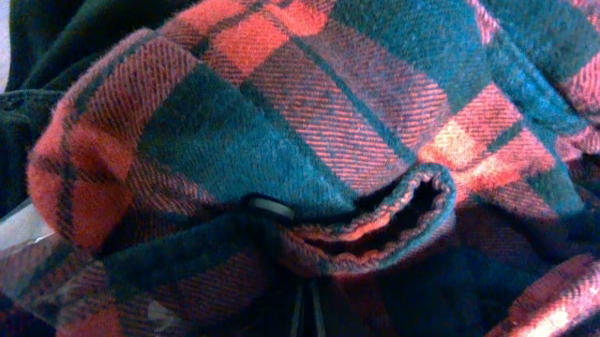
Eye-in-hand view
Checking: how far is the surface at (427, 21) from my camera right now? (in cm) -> The depth is 7.4 cm.
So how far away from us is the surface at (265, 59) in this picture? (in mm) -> 70 mm.
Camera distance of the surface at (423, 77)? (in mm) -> The surface at (423, 77) sits about 75 mm away.
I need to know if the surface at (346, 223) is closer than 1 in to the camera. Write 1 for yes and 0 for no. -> 0
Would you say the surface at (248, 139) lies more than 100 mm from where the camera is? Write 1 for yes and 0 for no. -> 0
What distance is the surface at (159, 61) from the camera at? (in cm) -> Roughly 6.7 cm from the viewpoint.
